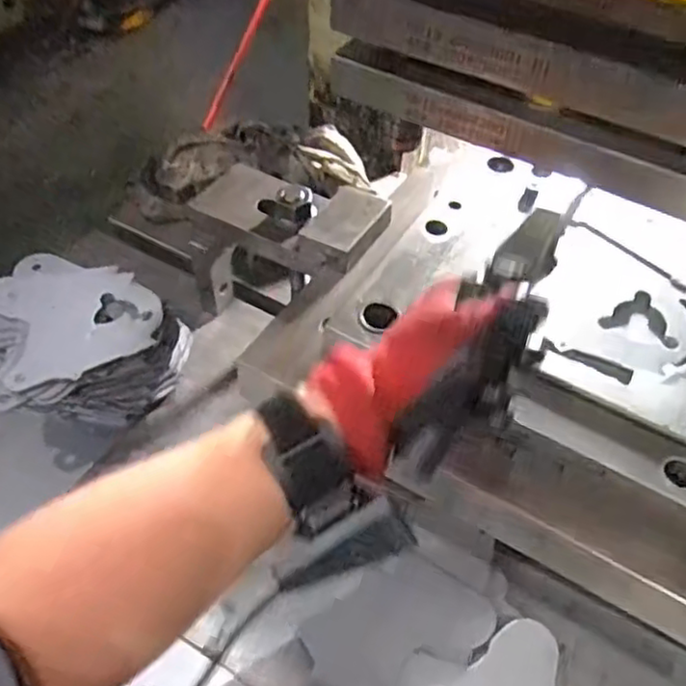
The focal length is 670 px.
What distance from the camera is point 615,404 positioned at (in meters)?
0.448

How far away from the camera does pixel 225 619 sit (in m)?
0.541

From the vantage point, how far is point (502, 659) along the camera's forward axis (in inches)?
19.94

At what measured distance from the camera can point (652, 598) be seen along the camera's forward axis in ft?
1.466

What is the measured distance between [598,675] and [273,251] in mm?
450

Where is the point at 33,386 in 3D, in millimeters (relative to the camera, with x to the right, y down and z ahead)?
(-257, 36, 559)

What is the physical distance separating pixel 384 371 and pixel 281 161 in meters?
0.567

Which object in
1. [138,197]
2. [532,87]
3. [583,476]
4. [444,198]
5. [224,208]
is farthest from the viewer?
[138,197]

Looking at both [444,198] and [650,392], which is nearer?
[650,392]

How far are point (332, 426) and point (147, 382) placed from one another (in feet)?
1.148

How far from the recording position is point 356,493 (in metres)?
0.344

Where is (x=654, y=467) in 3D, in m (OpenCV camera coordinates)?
(0.197, 0.079, 0.427)

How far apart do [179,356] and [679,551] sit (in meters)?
0.466

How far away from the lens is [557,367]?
0.462m

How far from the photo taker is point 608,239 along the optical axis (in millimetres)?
555

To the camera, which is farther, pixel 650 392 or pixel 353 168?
pixel 353 168

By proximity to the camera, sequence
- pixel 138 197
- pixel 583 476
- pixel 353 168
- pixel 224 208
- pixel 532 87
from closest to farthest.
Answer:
pixel 532 87, pixel 583 476, pixel 224 208, pixel 353 168, pixel 138 197

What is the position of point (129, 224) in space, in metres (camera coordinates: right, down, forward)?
(-0.286, -0.158, 0.904)

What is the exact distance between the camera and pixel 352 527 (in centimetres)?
33.4

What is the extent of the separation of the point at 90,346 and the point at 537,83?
17.21 inches

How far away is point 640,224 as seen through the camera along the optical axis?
0.569 m

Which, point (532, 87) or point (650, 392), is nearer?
point (532, 87)

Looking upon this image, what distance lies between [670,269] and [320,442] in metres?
0.358
